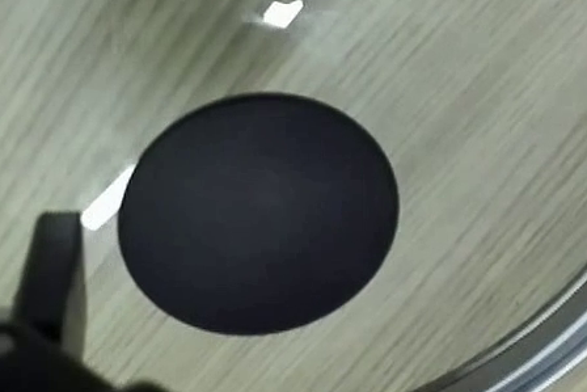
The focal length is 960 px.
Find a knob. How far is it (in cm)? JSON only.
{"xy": [257, 213], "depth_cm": 19.3}
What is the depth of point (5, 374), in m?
0.11
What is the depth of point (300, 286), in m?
0.20
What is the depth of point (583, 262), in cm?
29.8
